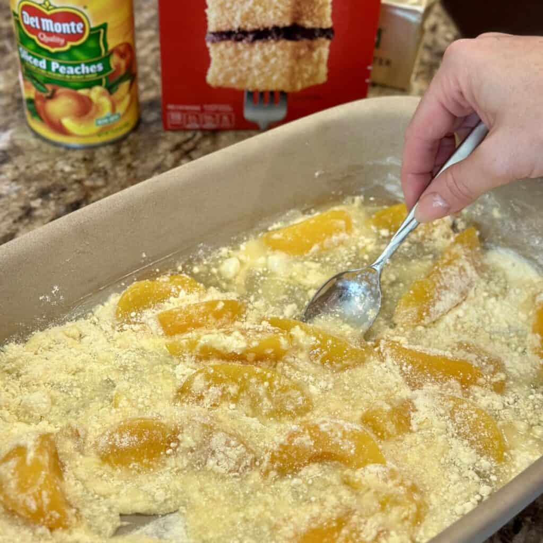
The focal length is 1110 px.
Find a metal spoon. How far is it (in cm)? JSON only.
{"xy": [365, 282], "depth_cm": 50.3}
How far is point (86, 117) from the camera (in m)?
0.537
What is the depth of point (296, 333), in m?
0.469
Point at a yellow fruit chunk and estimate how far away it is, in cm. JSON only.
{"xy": [246, 390], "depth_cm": 44.8}
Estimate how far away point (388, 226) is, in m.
0.540
